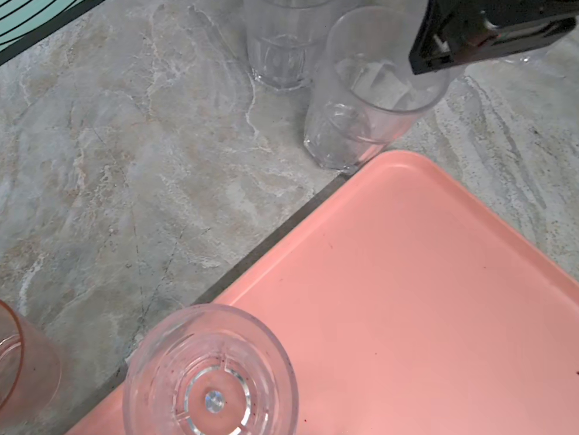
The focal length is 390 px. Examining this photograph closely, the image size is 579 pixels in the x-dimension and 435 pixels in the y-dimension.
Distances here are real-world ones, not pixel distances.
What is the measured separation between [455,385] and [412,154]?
0.167 meters

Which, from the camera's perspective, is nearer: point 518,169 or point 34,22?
point 518,169

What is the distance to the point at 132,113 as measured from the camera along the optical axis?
35.4 centimetres

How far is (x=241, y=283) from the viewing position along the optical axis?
29.3 centimetres

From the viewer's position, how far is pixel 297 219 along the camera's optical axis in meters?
0.330

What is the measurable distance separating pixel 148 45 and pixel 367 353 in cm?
33.7

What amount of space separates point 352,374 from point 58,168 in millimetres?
287

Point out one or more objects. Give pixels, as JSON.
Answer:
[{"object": "clear faceted glass", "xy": [363, 97]}]

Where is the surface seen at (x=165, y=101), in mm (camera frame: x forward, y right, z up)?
(364, -119, 103)

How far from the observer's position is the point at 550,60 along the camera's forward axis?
432 millimetres

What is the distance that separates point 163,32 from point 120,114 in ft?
0.340

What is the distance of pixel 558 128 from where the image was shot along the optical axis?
0.397m

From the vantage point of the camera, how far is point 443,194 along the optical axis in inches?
13.80

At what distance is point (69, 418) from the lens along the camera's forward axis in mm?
246

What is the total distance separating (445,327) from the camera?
305 mm

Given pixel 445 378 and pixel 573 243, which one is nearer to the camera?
pixel 445 378

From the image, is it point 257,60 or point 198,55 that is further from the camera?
point 198,55

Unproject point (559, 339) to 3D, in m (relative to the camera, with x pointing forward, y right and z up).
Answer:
(0.313, 0.184, -0.080)
